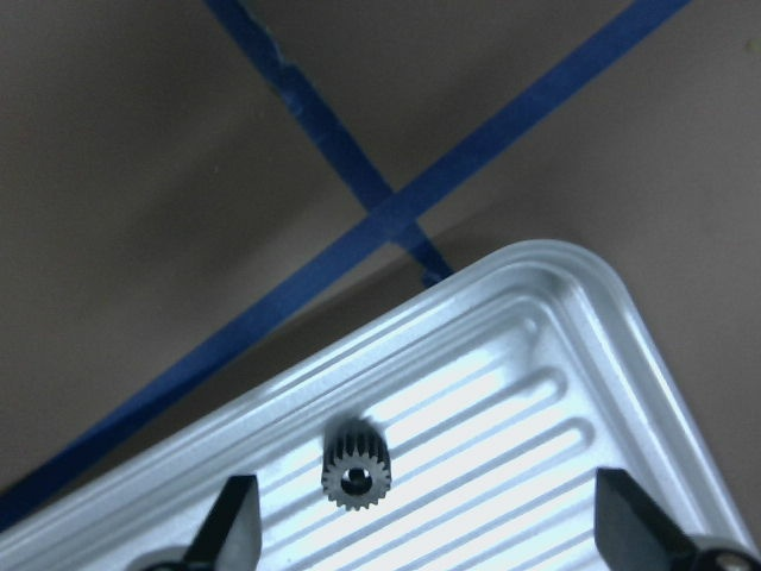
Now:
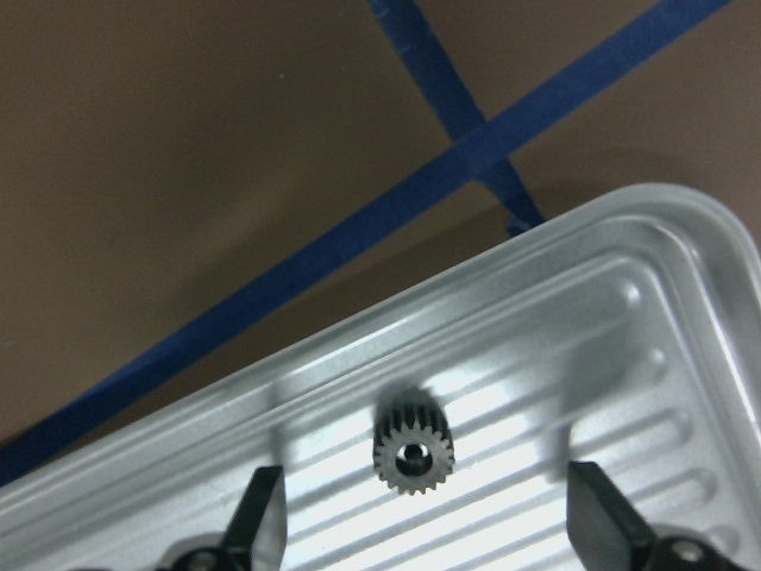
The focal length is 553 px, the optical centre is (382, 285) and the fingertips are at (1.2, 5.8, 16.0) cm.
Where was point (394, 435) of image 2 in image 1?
[337, 462]
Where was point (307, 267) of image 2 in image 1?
[252, 325]
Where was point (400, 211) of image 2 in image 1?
[328, 271]
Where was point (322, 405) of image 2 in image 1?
[276, 439]
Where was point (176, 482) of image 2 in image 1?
[154, 515]
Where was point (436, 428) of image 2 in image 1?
[373, 453]
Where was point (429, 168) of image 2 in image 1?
[350, 234]
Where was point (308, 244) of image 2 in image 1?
[252, 305]
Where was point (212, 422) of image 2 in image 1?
[182, 462]
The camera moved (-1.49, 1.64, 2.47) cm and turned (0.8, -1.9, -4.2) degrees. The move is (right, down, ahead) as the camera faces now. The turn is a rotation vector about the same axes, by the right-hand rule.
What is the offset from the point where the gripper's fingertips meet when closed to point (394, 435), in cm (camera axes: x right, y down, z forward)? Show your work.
In image 1: (337, 462)
Lens distortion: small
Corrected for the turn = (337, 462) rotated by (-0.8, 1.9, 4.2) degrees = (342, 467)
Disparity in x = 342 - 394 = -52 px
Pixels from centre = 342 - 382 = -40 px
Depth = (focal length × move right - pixels from centre × move ahead) / disparity = (553 × (-1.49) - (-40) × 2.47) / (-52) = (-823.97 - (-98.8)) / (-52) = -725.17 / (-52) = 13.9 cm
Right of the camera = (x - centre x) × depth / focal length = (394 - 382) × 13.9 / 553 = 0.3 cm
Down from the camera = (y - centre y) × depth / focal length = (435 - 285) × 13.9 / 553 = 3.8 cm
Offset = (right, down, depth) - fingertips = (0.3, 3.8, 13.9) - (1.2, 5.8, 16.0) = (-0.9, -2.0, -2.1) cm
Would the fingertips close on that exact spot? no
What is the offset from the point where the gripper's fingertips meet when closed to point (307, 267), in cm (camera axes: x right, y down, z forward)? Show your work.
In image 1: (252, 325)
Lens distortion: small
Corrected for the turn = (252, 325) rotated by (-0.8, 1.9, 4.2) degrees = (268, 324)
Disparity in y = 324 - 267 = 57 px
Pixels from centre = 324 - 285 = 39 px
Depth = (focal length × move down - pixels from centre × move ahead) / disparity = (553 × 1.64 - 39 × 2.47) / 57 = (906.92 - 96.33) / 57 = 810.59 / 57 = 14.2 cm
Right of the camera = (x - centre x) × depth / focal length = (307 - 382) × 14.2 / 553 = -1.9 cm
Down from the camera = (y - centre y) × depth / focal length = (267 - 285) × 14.2 / 553 = -0.5 cm
Offset = (right, down, depth) - fingertips = (-1.9, -0.5, 14.2) - (1.2, 5.8, 16.0) = (-3.1, -6.3, -1.8) cm
Would the fingertips close on that exact spot? no
